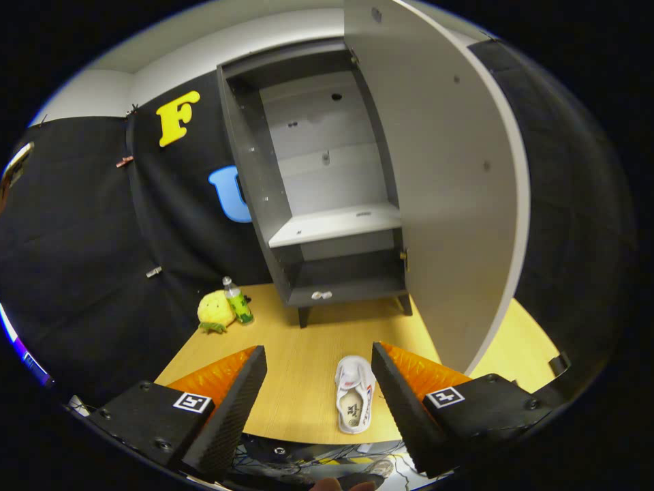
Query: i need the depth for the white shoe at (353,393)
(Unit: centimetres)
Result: 35.8 centimetres
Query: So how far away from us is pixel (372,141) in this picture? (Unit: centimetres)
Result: 68.0 centimetres
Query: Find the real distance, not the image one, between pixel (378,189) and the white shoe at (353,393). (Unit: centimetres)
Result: 70.4 centimetres
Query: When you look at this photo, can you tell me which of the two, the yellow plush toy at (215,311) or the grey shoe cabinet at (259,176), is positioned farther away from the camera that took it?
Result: the yellow plush toy
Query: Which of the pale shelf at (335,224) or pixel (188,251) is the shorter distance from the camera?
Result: the pale shelf at (335,224)
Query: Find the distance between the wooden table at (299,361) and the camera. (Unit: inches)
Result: 20.8 inches
